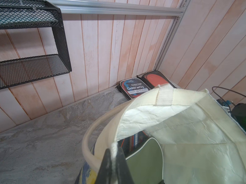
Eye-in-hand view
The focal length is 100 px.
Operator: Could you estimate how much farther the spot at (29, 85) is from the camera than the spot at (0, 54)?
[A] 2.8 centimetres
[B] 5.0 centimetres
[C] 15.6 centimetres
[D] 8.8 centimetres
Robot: [D]
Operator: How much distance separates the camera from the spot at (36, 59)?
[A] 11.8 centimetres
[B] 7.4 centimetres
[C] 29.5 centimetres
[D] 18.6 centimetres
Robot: [C]
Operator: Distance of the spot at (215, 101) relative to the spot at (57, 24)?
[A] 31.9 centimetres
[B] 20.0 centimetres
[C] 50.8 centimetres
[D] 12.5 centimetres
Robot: [A]
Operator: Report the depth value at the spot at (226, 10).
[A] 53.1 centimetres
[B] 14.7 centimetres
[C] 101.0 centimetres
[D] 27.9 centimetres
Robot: [A]
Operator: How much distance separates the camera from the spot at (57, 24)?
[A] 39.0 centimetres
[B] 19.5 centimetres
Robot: [B]
